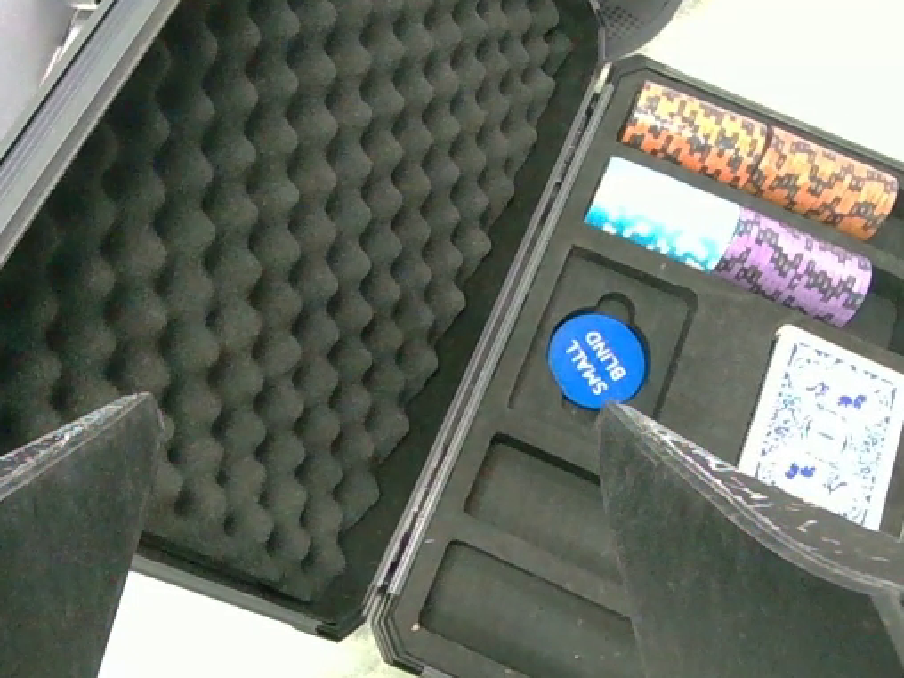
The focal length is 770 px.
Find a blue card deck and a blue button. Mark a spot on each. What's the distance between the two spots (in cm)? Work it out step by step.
Blue card deck: at (826, 429), depth: about 35.1 cm
Blue button: at (595, 360), depth: about 38.2 cm
Difference in the image plane: about 10.4 cm
Depth difference = 38.2 - 35.1 = 3.1 cm
Total distance = sqrt(difference in the image plane^2 + depth difference^2) = sqrt(10.4^2 + 3.1^2) = 10.9 cm
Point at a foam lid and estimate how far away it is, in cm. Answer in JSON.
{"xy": [262, 198], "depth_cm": 27.9}
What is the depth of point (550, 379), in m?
0.373
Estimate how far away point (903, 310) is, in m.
0.390
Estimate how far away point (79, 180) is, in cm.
22.1
